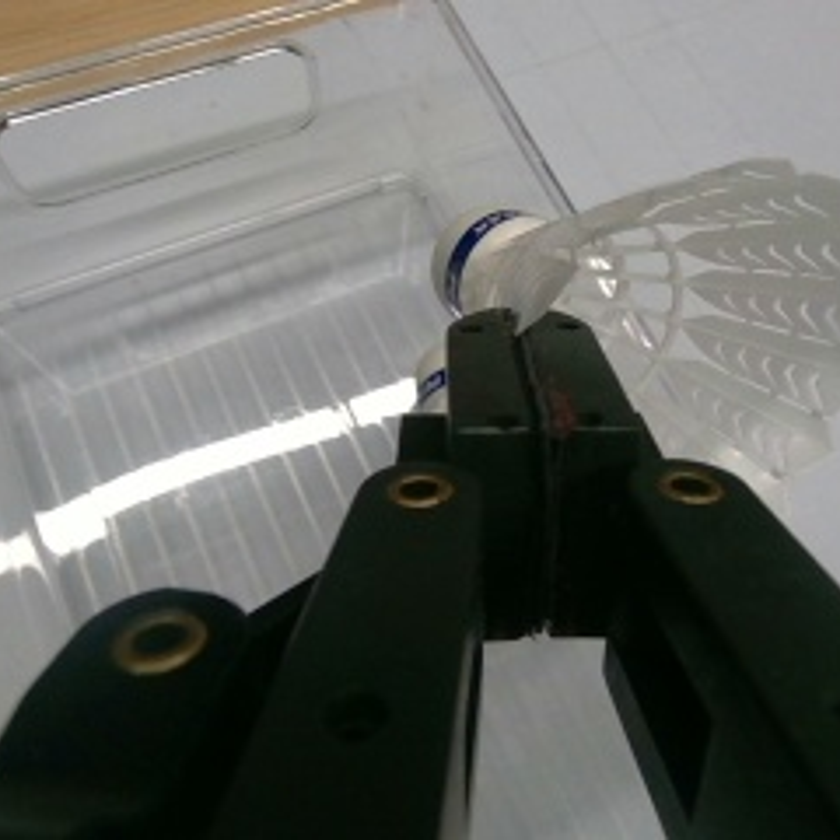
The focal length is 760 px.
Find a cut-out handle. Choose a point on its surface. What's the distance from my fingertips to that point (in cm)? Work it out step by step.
Where the fingertips would meet: at (507, 388), depth: about 10.8 cm
Cut-out handle: at (99, 141), depth: about 26.1 cm
Forward = object depth - fingertip depth = 26.1 - 10.8 = 15.3 cm
Right of the fingertips: about -13.4 cm
Down from the fingertips: about -9.2 cm
Straight-line distance = sqrt(forward^2 + right^2 + down^2) = sqrt(15.3^2 + (-13.4)^2 + (-9.2)^2) = 22.3 cm
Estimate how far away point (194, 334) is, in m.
0.239
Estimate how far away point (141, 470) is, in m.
0.223
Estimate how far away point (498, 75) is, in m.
0.292
